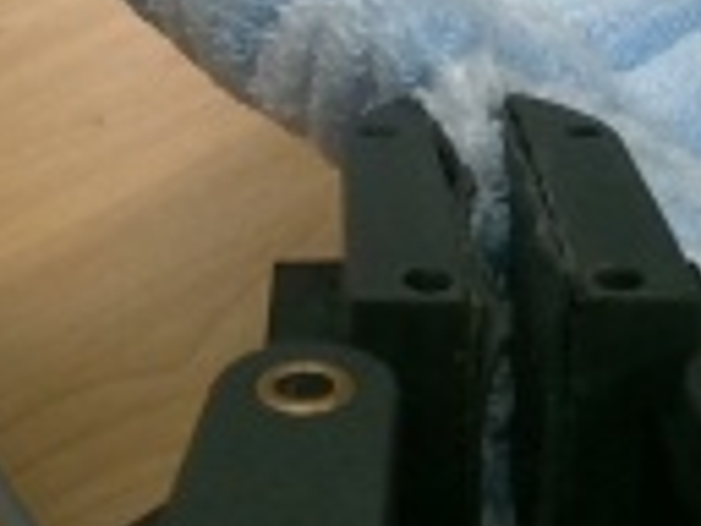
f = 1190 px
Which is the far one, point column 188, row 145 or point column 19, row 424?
Point column 188, row 145.
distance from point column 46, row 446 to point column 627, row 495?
Approximately 241 millimetres.
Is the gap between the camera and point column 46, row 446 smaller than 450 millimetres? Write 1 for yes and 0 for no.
1
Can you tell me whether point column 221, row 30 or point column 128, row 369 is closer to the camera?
Point column 221, row 30.
